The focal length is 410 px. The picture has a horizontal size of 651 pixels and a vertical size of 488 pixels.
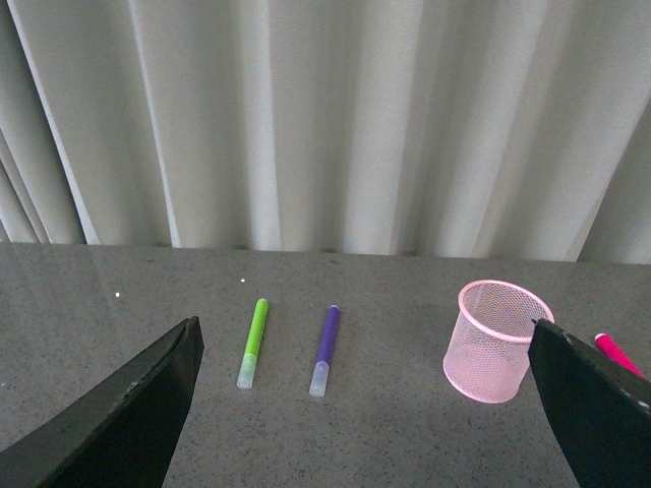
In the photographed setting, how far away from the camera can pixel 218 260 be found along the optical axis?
0.63 metres

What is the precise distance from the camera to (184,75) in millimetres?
519

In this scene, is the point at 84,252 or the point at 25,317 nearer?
the point at 25,317

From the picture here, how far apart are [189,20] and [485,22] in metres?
0.36

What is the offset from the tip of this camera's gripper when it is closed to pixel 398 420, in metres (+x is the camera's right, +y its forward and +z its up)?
(0.062, 0.294, -0.146)

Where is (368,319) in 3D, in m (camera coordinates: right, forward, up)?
(0.056, 0.525, -0.090)

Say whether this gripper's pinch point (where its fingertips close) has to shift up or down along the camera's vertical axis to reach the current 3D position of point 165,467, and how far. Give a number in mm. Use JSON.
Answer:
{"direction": "down", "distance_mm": 24}

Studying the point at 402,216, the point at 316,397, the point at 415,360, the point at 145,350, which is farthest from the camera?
the point at 402,216

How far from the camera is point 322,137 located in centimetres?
57.2

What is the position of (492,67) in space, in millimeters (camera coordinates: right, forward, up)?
(211, 509, 230)

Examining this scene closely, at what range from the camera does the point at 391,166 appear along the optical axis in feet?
1.88

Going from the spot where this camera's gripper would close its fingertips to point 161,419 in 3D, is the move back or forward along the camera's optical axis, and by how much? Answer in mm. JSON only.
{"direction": "back", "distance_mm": 21}

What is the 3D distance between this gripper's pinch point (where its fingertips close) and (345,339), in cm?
40.1

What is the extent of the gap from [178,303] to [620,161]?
0.67 meters

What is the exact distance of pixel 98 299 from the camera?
540mm

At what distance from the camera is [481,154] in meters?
0.56

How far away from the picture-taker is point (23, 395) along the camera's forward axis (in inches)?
15.92

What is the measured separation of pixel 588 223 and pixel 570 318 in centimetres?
17.5

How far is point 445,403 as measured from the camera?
416 mm

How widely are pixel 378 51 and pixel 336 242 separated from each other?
302 millimetres

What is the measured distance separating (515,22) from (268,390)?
50.5cm

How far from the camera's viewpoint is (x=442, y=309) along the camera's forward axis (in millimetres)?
548

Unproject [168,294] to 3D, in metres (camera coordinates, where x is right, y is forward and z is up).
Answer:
(-0.215, 0.553, -0.061)

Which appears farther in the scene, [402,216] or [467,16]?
[402,216]

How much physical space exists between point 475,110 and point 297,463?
478 millimetres

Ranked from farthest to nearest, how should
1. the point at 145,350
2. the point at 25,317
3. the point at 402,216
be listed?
the point at 402,216
the point at 25,317
the point at 145,350

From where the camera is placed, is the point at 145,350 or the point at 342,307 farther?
the point at 342,307
